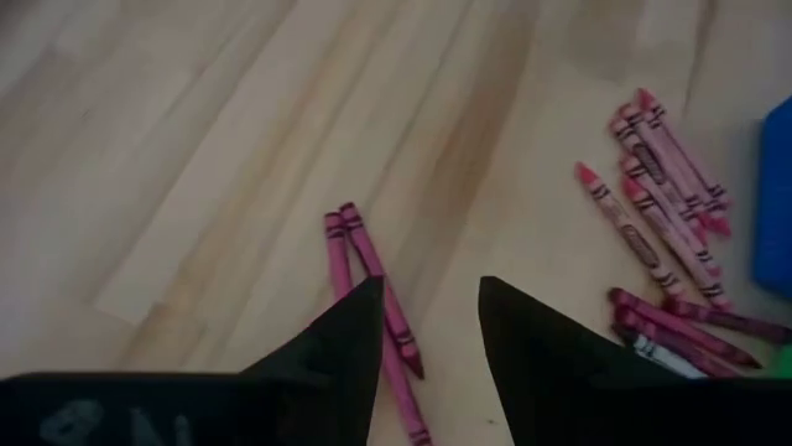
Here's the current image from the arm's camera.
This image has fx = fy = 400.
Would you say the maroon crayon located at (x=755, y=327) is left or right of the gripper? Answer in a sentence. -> In this image, the maroon crayon located at (x=755, y=327) sits on the gripper's right.
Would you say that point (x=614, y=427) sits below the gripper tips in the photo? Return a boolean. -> True.
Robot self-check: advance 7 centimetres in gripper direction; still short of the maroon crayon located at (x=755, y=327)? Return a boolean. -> true
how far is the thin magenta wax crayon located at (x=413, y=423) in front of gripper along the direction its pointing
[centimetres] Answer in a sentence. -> Along where the gripper points, the separation between its tips and the thin magenta wax crayon located at (x=413, y=423) is 4.3 centimetres.
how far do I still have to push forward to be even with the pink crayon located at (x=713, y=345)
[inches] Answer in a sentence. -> In the gripper's forward direction, the gap from the tips to the pink crayon located at (x=713, y=345) measures 3.3 inches.
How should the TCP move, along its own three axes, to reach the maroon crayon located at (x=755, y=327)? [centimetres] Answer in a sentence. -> It's 19.2 centimetres to the right, 7.6 centimetres down and 9.7 centimetres forward in the gripper's frame.
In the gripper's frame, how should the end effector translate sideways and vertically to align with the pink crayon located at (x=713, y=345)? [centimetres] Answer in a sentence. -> The gripper should go 16.1 centimetres to the right and 7.9 centimetres down.
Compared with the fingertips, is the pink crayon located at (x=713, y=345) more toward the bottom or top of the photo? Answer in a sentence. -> The pink crayon located at (x=713, y=345) is closer to the bottom edge than the fingertips.
